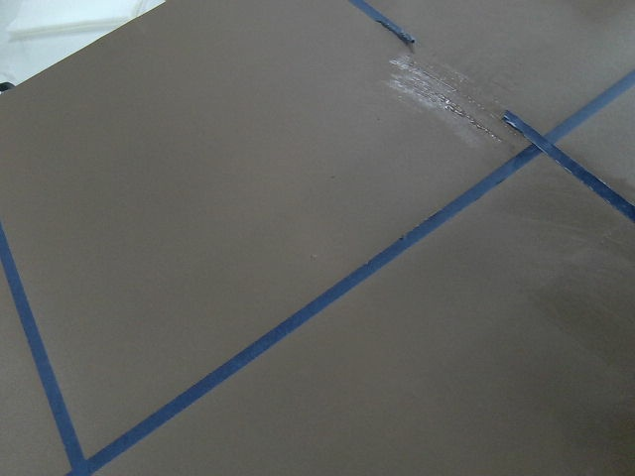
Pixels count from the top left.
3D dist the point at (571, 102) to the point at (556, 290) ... 17.8 cm
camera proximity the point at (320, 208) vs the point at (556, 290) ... the point at (556, 290)
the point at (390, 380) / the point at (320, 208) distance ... 15.6 cm
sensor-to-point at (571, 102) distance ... 41.2 cm
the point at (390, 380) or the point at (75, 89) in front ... the point at (390, 380)
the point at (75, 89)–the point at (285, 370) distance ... 39.1 cm
